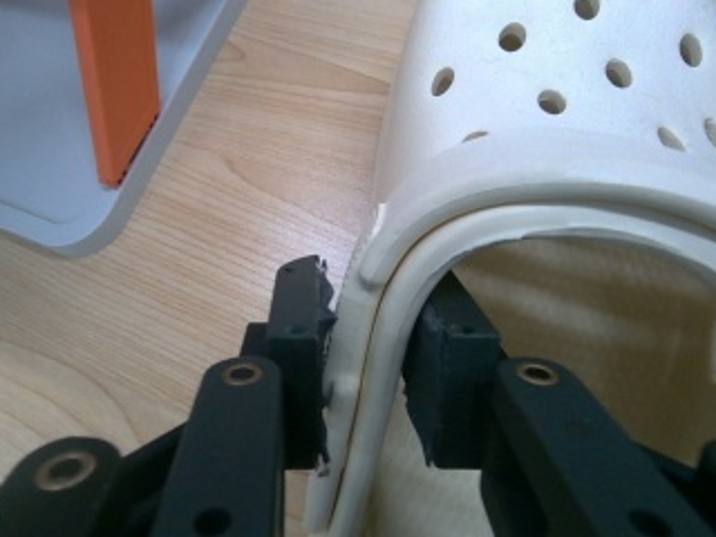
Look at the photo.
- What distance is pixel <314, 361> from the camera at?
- ~7.6 centimetres
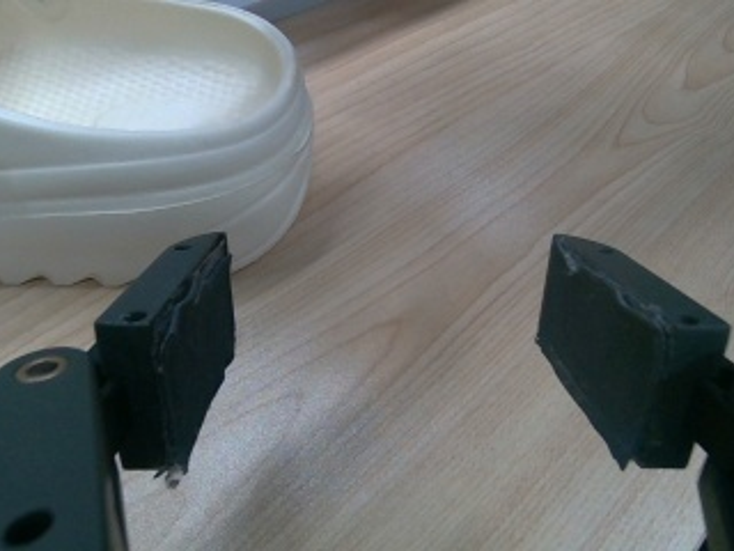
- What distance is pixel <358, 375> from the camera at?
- ~15.2 centimetres
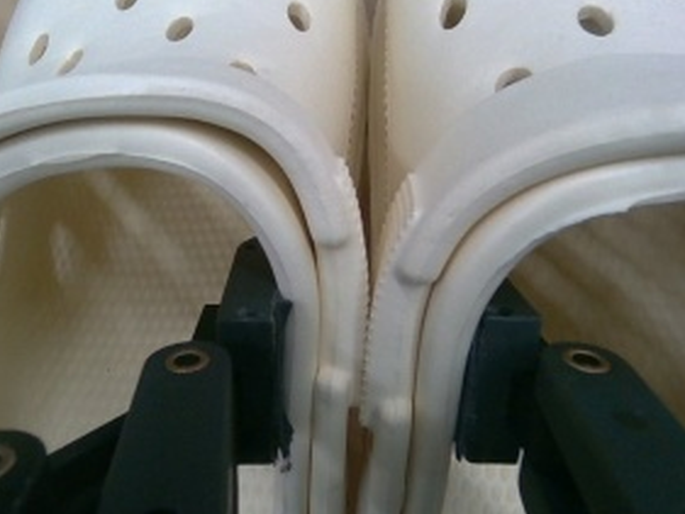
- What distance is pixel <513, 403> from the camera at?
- ~7.9 centimetres
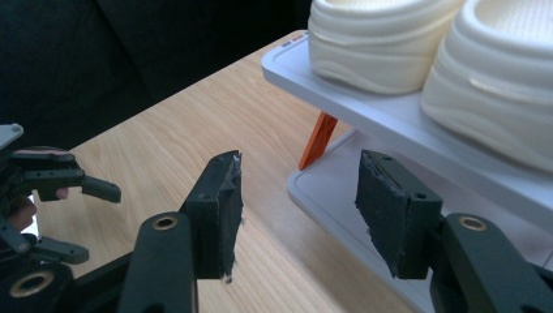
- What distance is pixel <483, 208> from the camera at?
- ~28.2 centimetres
